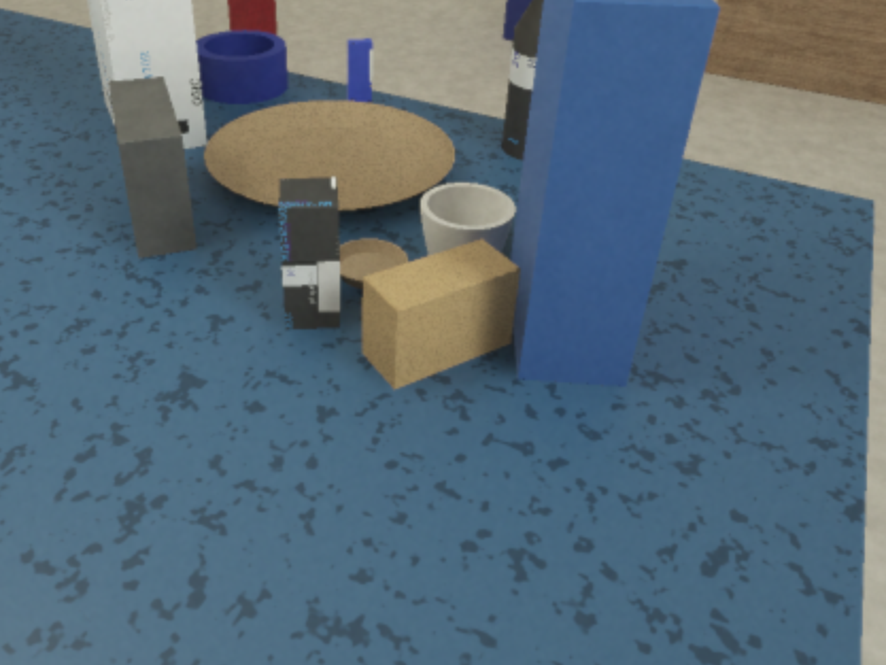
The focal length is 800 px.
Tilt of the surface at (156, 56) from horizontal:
90 deg
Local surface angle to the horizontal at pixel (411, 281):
0 deg
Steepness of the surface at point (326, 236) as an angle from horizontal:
90 deg
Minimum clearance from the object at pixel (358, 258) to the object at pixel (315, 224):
0.8 cm
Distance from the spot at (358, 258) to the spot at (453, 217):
8.1 cm
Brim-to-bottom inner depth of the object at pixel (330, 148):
1.5 cm
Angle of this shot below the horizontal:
38 deg
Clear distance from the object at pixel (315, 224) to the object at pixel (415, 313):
3.0 cm
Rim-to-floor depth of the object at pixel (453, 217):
4.3 cm
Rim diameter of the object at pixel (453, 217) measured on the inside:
5.9 cm
